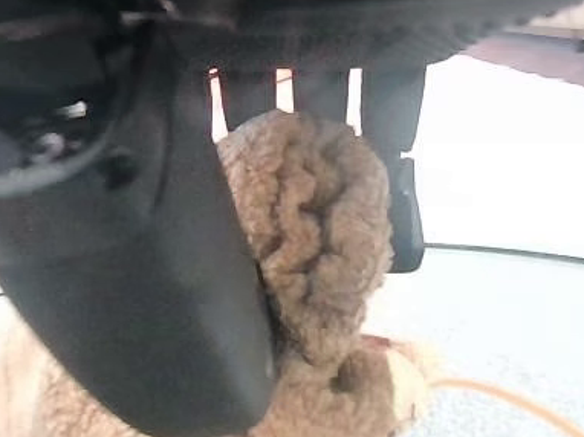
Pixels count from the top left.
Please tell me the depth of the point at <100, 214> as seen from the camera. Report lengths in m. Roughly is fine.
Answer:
The point at <100, 214> sits about 0.05 metres away.
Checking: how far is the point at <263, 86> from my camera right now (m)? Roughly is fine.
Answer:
I'd say 0.11 metres.
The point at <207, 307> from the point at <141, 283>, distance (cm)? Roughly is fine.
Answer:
Roughly 1 centimetre in a straight line.
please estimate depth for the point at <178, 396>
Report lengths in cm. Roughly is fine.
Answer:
The point at <178, 396> sits about 8 centimetres away.
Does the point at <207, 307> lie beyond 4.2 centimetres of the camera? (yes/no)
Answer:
Yes.
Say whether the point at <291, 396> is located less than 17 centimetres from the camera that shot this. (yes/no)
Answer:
Yes.
